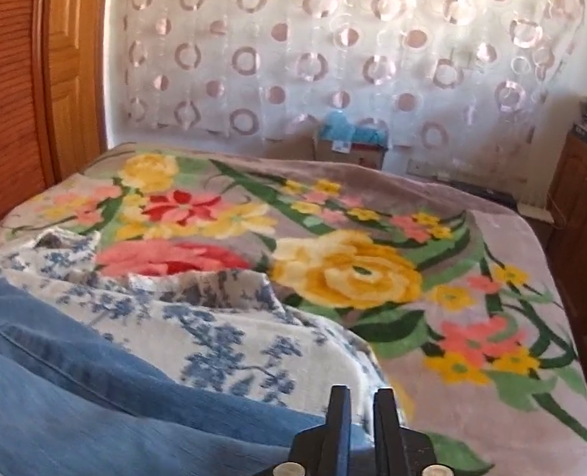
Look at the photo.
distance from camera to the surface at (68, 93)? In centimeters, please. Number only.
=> 172
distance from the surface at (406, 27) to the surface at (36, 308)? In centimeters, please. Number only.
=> 176
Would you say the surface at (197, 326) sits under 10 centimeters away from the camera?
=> No
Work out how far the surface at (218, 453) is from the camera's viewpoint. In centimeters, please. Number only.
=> 14
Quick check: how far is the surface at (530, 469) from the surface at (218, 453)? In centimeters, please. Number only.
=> 48
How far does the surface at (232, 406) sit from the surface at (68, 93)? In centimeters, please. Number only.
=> 215
